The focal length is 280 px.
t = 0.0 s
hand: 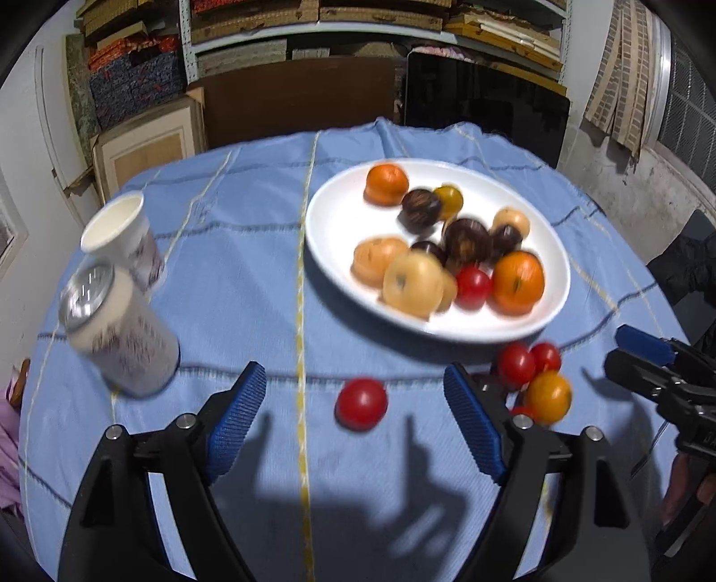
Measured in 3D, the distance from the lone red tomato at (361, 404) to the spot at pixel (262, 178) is 33.6 cm.
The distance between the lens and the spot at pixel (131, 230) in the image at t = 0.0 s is 16.4 cm.
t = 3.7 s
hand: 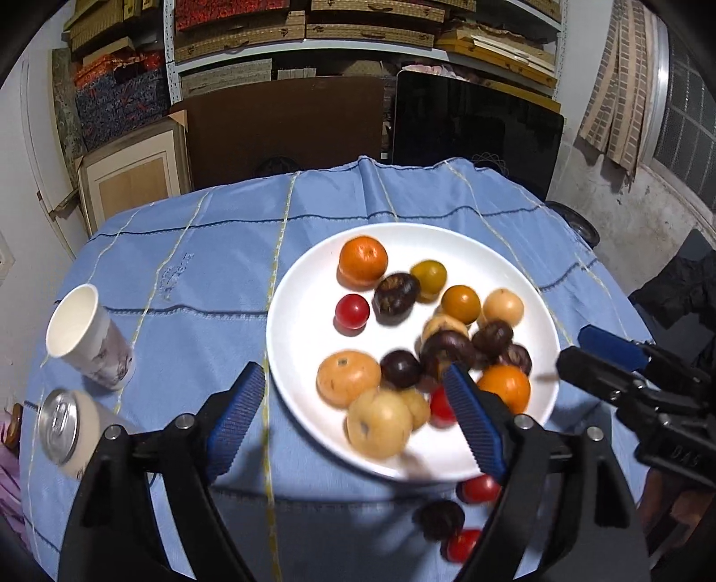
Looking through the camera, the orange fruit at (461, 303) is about 22.1 cm away.
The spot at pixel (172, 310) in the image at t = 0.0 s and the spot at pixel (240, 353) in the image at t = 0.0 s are 8.5 cm apart.
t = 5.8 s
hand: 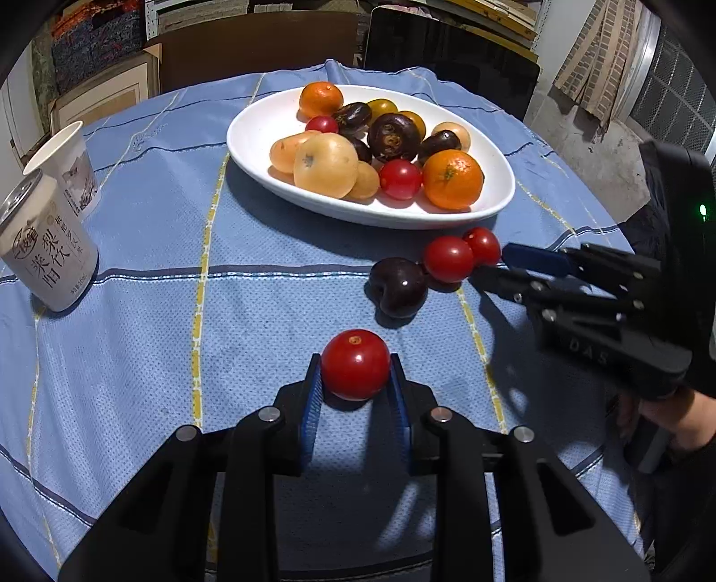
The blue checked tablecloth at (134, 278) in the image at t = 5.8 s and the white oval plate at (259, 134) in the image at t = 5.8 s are 16.4 cm apart.
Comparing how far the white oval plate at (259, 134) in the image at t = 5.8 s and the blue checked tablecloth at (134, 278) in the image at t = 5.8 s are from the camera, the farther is the white oval plate.
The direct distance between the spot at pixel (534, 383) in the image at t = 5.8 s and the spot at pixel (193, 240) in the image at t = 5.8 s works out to 23.8 cm.
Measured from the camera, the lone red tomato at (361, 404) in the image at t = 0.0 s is 14.1 cm away.
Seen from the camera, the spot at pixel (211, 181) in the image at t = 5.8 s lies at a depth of 19.0 cm.
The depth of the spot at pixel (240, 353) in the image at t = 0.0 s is 18.3 cm.
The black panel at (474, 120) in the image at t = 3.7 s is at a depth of 94.4 cm.
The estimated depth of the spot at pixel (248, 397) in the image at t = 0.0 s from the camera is 9.3 cm.
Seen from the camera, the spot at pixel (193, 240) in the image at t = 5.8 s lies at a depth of 15.8 cm.
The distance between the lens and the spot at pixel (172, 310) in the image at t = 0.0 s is 20.4 cm.
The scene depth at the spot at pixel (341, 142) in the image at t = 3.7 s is 104.4 cm.
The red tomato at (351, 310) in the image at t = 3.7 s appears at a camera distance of 22.1 cm.
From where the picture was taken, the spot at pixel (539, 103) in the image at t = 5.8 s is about 103.3 cm away.
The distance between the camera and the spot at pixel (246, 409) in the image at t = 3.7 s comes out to 9.3 cm.
